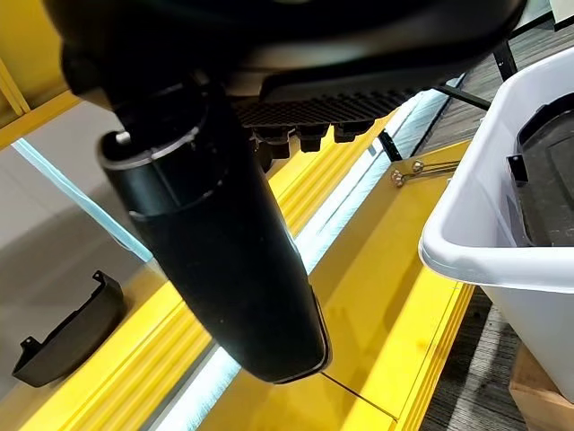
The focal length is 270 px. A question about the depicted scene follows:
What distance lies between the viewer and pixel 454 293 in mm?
525

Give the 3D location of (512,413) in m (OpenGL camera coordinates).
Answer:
(0.436, -0.359, -0.513)

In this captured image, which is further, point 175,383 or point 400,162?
point 400,162

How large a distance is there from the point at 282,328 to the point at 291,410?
615 millimetres

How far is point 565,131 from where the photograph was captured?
34.9 cm

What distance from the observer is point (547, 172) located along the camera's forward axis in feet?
1.072

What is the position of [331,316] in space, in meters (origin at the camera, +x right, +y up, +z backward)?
(0.116, -0.231, -0.692)

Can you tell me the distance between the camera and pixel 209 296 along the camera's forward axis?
0.065 meters

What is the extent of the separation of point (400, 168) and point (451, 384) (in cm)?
69.7

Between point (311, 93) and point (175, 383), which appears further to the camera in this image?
point (175, 383)

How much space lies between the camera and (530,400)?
0.361m

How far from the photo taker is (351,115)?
0.228 ft

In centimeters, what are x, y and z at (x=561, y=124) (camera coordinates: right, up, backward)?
(37.1, 13.7, -35.8)

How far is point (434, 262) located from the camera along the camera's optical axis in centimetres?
28.2

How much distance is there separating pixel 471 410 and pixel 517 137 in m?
0.534

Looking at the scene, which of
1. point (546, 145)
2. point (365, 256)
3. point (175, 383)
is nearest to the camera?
point (175, 383)

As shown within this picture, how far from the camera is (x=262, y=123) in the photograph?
75mm

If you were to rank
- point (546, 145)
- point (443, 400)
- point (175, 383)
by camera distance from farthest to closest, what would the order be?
point (443, 400)
point (546, 145)
point (175, 383)

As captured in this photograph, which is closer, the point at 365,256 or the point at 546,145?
the point at 546,145

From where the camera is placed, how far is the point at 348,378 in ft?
1.779

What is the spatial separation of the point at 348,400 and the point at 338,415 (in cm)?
3.2

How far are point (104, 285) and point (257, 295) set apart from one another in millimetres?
376

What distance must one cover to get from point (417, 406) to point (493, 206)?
319mm
